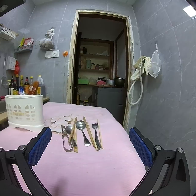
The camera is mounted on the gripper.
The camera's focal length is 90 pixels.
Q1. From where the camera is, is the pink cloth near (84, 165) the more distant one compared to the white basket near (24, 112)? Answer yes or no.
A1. no

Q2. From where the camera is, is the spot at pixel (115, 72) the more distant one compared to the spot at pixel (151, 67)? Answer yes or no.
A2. yes

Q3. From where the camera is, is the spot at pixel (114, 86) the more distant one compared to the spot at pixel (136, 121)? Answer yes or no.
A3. yes

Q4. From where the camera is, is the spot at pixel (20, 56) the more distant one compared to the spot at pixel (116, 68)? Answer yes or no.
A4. no

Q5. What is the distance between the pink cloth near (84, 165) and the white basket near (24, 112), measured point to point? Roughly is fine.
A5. Somewhere around 0.26 m.

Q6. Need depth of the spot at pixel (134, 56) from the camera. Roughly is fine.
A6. Its depth is about 1.00 m.

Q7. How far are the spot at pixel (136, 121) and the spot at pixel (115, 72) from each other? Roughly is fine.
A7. They're about 1.35 m apart.

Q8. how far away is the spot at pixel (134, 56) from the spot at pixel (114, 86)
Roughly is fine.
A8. Around 0.60 m.

